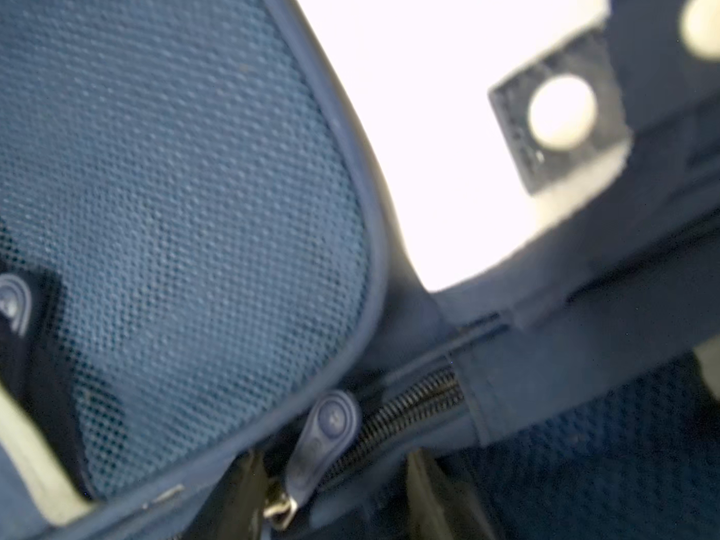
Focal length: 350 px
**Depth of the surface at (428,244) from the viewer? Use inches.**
3.0 inches.

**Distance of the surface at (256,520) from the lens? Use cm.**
8.5 centimeters.

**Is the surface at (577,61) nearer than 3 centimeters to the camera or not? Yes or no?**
No.

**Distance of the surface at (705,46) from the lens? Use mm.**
63 millimeters.

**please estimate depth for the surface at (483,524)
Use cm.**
8.1 centimeters.

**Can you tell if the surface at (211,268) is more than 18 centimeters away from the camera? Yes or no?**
No.

